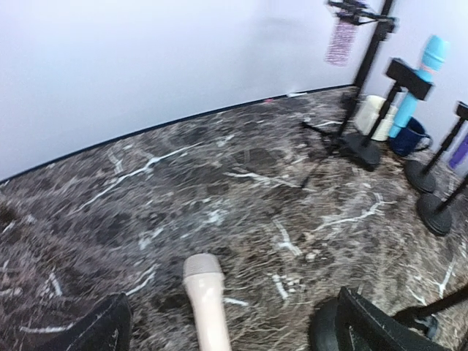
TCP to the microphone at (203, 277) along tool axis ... 0.14 meters
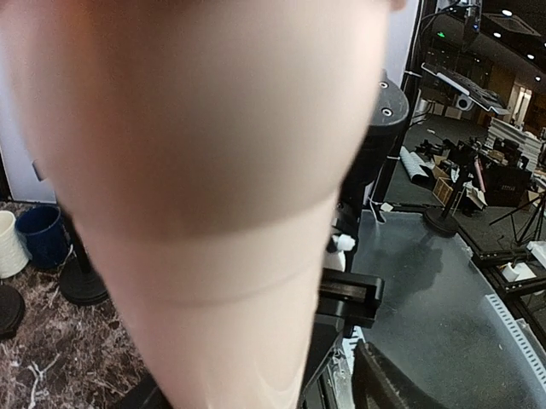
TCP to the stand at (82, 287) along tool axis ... 0.23 meters
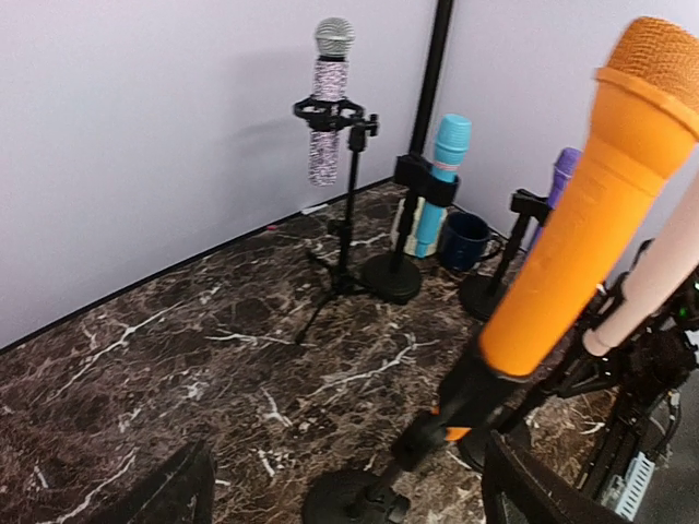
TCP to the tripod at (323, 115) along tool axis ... 0.43 meters
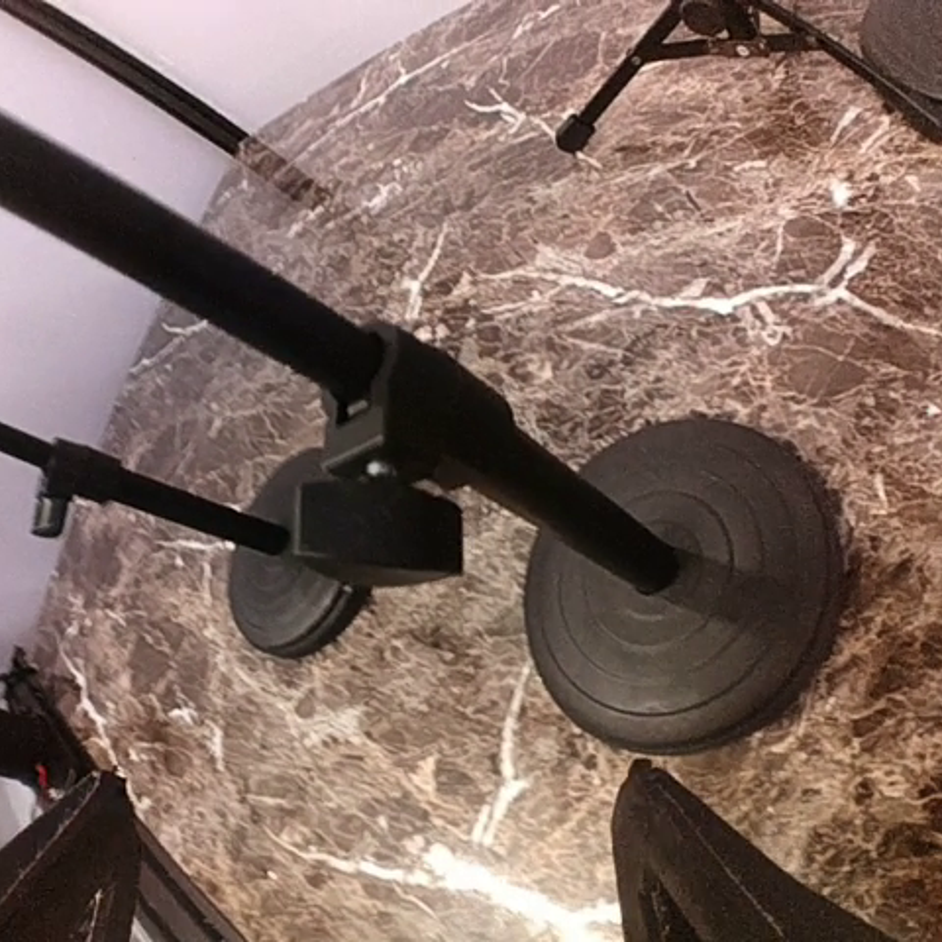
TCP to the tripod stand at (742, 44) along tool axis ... 0.24 meters
